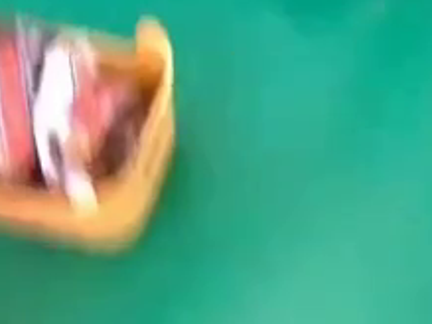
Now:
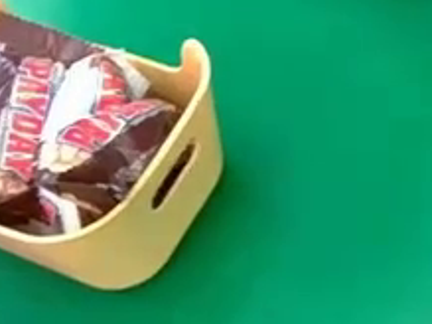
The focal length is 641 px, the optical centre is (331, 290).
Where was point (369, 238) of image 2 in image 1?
[307, 176]
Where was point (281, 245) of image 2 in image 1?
[237, 190]
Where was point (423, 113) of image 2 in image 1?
[330, 71]
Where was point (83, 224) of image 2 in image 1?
[96, 190]
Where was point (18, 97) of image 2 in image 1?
[0, 84]
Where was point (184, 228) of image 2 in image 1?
[157, 184]
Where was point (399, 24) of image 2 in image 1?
out of view
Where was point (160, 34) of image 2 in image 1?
[84, 10]
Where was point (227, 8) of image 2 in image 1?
out of view
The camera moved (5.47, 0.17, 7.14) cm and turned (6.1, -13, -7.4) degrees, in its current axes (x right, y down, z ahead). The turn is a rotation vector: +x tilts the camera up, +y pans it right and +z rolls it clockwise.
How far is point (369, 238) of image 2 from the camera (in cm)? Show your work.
In image 1: (307, 176)
Lens distortion: small
Without the rotation = (307, 176) rotated by (-6.1, 13, 7.4) degrees = (464, 251)
Disparity in x = 464 - 369 = 95 px
Pixels from centre = 464 - 331 = 133 px
Depth = (focal length * move right - pixels from centre * move ahead) / disparity = (641 * 5.47 - 133 * 7.14) / 95 = (3506.27 - 949.62) / 95 = 2556.65 / 95 = 26.9 cm
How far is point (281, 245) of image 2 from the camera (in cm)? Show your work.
In image 1: (237, 190)
Lens distortion: small
Without the rotation = (237, 190) rotated by (-6.1, 13, 7.4) degrees = (392, 258)
Disparity in x = 392 - 281 = 111 px
Pixels from centre = 392 - 331 = 61 px
Depth = (focal length * move right - pixels from centre * move ahead) / disparity = (641 * 5.47 - 61 * 7.14) / 111 = (3506.27 - 435.54) / 111 = 3070.73 / 111 = 27.7 cm
